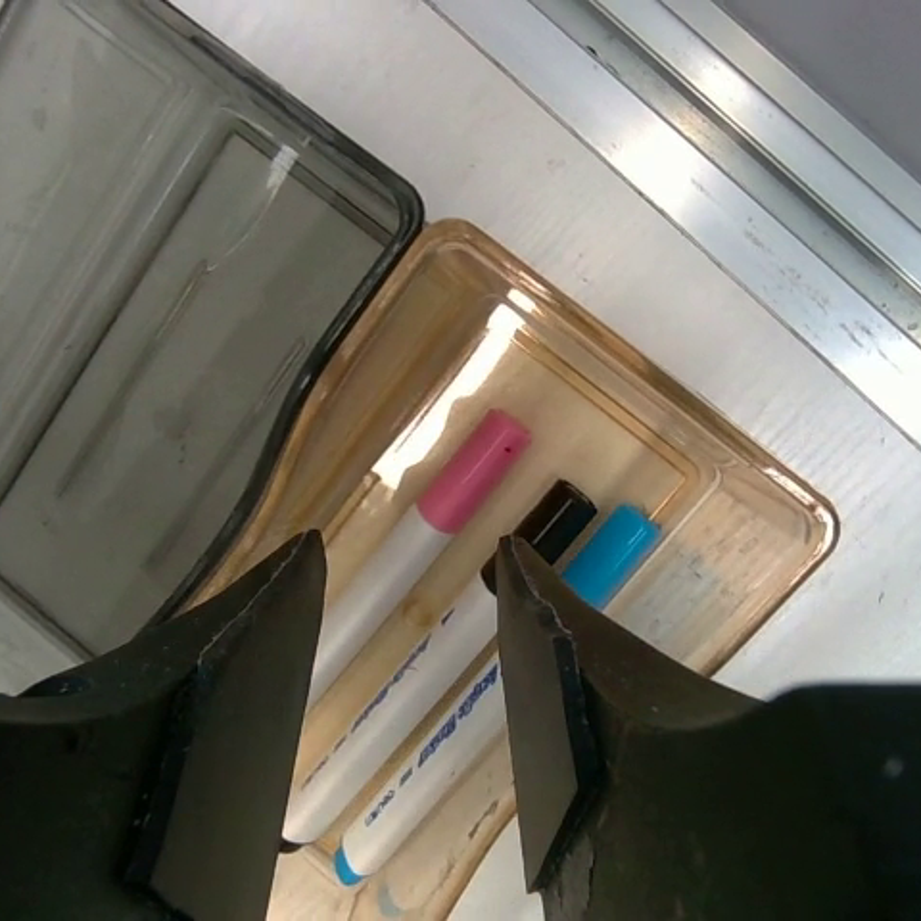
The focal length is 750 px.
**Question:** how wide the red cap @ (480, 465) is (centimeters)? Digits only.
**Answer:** 1.2

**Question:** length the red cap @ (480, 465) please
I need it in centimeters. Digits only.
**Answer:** 3.1

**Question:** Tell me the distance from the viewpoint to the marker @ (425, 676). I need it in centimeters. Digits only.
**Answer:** 18.5

